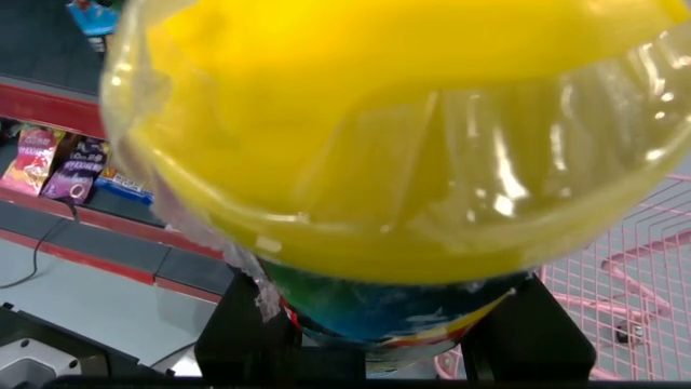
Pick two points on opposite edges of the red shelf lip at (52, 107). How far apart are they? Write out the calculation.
True size ≈ 4.5 cm
Endpoints: (48, 125), (57, 88)
Apparent size = √((57 − 48)² + (125 − 88)²) = 38 px
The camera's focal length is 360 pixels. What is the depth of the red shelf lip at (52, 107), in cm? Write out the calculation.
Depth = focal length × true size ÷ apparent size = 360 × 4.5 ÷ 38 = 42.6 cm
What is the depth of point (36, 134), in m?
0.850
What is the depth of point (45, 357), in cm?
35.2
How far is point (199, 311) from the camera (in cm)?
119.4
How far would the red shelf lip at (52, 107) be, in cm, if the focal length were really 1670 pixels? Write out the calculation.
Depth = focal length × true size ÷ apparent size = 1670 × 4.5 ÷ 38 = 197.8 cm
